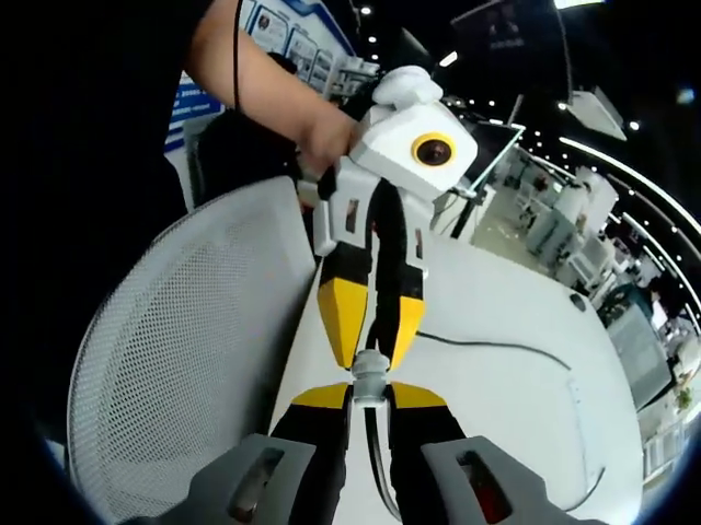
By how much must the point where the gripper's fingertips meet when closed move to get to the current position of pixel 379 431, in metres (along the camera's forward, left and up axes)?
(0.090, -0.017, -0.118)

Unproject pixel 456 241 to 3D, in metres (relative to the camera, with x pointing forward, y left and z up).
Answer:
(0.632, -0.277, 0.089)

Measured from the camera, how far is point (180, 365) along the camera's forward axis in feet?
0.474

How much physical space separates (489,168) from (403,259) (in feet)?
1.713

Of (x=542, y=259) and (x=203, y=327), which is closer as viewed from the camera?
(x=203, y=327)

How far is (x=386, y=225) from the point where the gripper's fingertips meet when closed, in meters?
0.105

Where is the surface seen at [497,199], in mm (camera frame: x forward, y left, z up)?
(4461, -3131, 1656)

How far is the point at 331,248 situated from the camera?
12.6 centimetres

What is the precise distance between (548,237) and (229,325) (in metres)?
3.760

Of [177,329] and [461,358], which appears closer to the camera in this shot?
[177,329]

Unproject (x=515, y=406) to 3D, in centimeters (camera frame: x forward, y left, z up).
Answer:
(26.6, -25.0, -21.8)

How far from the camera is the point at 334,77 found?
8.761 ft

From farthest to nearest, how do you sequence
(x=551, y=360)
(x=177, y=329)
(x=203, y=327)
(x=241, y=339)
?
1. (x=551, y=360)
2. (x=241, y=339)
3. (x=203, y=327)
4. (x=177, y=329)

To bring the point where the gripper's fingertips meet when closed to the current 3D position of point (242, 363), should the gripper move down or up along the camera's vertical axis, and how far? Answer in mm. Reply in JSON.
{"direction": "down", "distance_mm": 42}

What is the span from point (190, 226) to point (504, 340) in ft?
1.688

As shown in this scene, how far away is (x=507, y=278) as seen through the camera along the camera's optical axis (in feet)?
1.851

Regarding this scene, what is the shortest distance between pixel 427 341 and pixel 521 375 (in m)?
0.208

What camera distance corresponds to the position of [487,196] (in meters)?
1.664

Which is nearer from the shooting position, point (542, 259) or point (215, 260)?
point (215, 260)

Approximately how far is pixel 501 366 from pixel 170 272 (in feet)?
1.554

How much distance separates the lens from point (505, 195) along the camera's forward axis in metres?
4.288

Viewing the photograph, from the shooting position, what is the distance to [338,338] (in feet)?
0.381

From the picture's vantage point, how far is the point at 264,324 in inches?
10.68

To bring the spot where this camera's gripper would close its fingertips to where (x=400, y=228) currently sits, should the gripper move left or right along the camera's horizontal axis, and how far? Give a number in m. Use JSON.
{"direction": "right", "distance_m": 0.023}

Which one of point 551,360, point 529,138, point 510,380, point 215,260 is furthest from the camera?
point 529,138

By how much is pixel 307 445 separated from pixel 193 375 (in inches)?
7.11

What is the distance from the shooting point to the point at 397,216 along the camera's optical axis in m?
0.156
